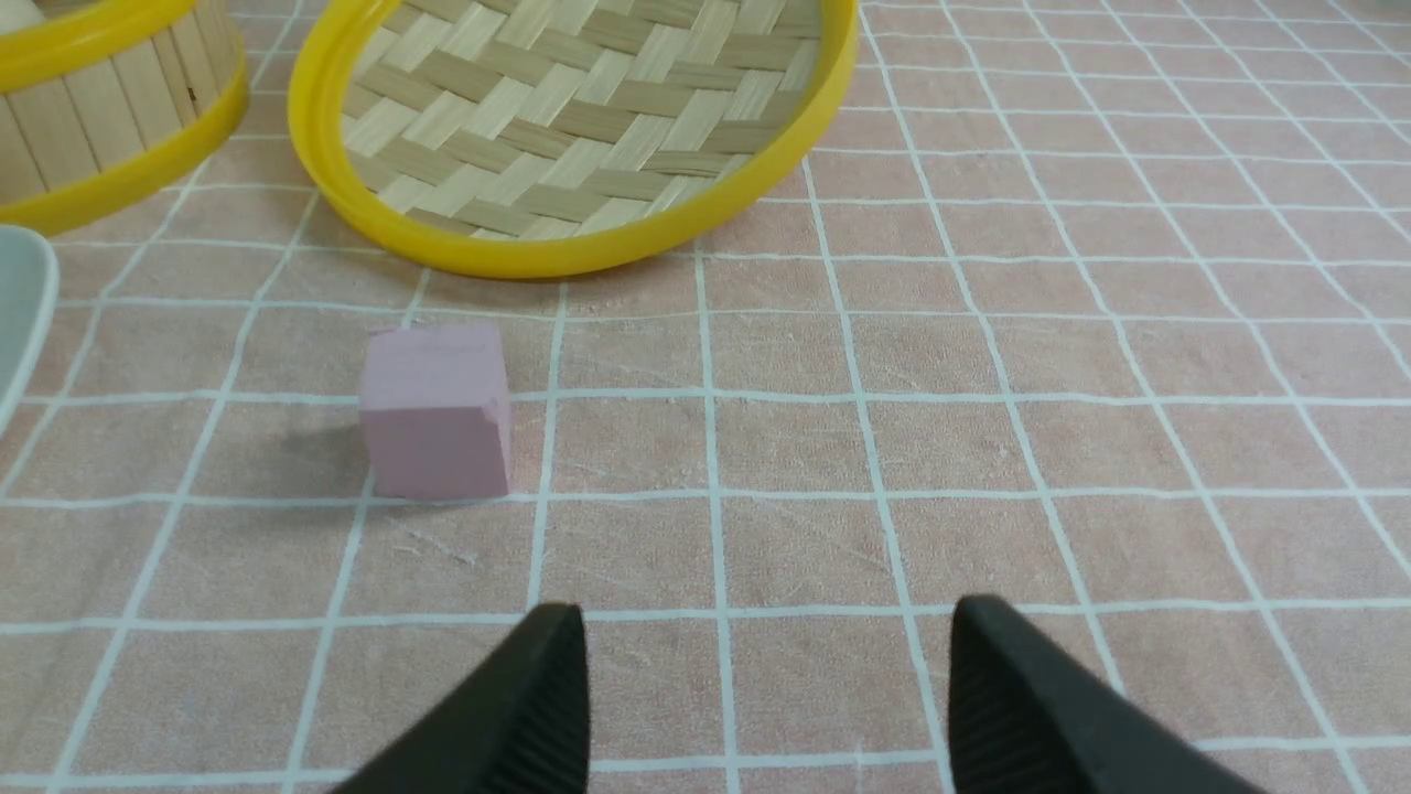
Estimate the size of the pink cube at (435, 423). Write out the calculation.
Physical span: about 4.7 cm
Endpoints: (428, 326), (441, 499)
Span in pixels = sqrt((441 - 428)^2 + (499 - 326)^2) = 173 px
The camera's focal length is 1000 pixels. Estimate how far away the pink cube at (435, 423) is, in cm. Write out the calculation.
Distance from the camera = focal length * physical span / span in pixels = 1000 * 4.7 / 173 = 27.2 cm
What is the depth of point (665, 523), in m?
0.274
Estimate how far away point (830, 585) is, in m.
0.262
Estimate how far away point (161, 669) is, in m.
0.234
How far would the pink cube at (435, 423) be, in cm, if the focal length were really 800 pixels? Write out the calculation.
Distance from the camera = focal length * physical span / span in pixels = 800 * 4.7 / 173 = 21.7 cm
